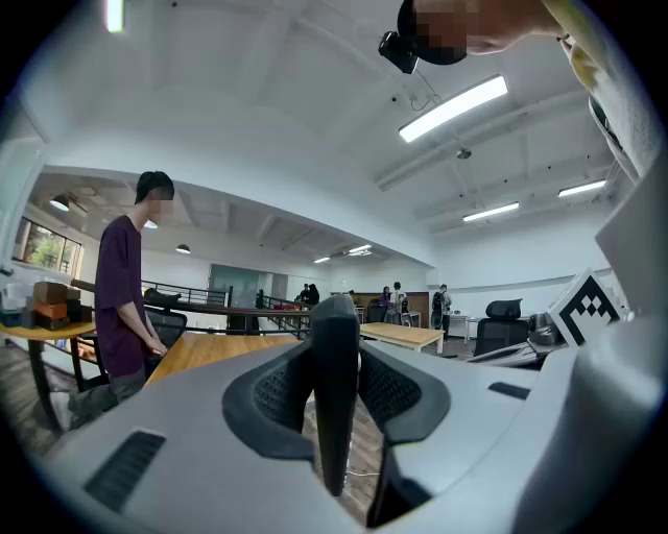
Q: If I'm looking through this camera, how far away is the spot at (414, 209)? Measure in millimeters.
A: 4121 millimeters
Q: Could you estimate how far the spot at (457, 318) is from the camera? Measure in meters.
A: 3.996 meters
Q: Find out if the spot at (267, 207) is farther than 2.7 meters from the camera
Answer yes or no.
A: no
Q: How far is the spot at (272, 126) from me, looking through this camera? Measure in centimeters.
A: 192.2 centimeters
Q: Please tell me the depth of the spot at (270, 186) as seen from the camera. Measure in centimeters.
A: 189.9 centimeters
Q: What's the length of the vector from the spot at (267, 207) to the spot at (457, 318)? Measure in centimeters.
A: 564.5 centimeters
